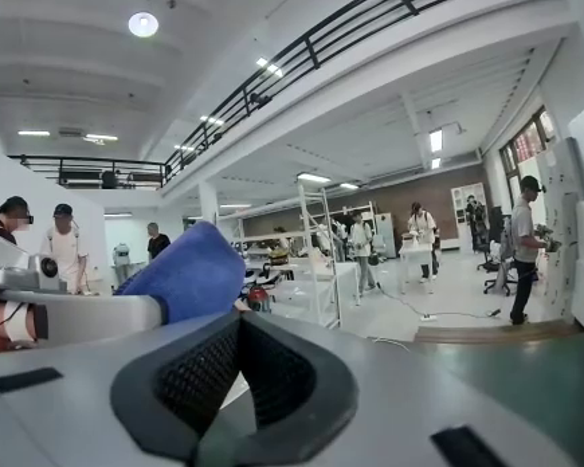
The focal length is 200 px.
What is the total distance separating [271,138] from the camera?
2.413 m

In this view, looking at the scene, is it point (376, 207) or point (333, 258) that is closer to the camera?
point (333, 258)

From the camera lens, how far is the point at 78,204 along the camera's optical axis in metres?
2.335

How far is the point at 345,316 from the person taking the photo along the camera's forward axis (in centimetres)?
317.7

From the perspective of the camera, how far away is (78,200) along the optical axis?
7.681 ft

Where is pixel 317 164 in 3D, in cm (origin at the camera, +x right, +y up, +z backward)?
(59.4, 151.1, -439.1)

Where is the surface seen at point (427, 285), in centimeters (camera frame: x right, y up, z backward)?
(270.8, -103.6, -381.7)

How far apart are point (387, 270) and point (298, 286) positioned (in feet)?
11.884

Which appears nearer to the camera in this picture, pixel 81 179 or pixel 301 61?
pixel 301 61

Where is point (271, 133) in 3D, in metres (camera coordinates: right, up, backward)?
(-0.221, 1.269, -2.398)

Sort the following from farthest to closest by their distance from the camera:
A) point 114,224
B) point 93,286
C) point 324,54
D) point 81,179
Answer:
point 114,224
point 81,179
point 93,286
point 324,54

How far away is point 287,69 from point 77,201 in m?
4.235

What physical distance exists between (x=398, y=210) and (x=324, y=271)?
4.921 meters

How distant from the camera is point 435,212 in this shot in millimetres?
6090

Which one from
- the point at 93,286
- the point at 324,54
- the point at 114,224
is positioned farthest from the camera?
the point at 114,224

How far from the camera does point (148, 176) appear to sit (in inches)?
189.89

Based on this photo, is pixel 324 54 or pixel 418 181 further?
pixel 418 181

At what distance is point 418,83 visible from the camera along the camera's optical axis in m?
1.566

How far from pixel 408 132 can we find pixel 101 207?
590.6 cm

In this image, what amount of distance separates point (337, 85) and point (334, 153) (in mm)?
2341

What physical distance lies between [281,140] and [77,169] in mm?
5610

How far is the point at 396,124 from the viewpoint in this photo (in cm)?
299.9

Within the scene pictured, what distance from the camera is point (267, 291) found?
2.874 meters
